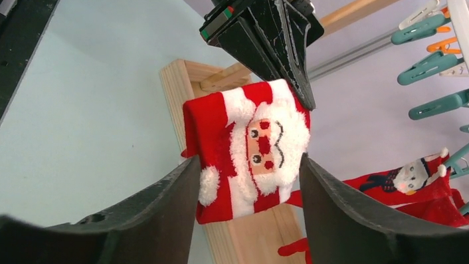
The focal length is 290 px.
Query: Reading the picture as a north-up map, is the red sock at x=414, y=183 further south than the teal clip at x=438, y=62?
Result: yes
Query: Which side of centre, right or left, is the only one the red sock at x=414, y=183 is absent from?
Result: left
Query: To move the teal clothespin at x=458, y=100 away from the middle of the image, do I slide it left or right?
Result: right
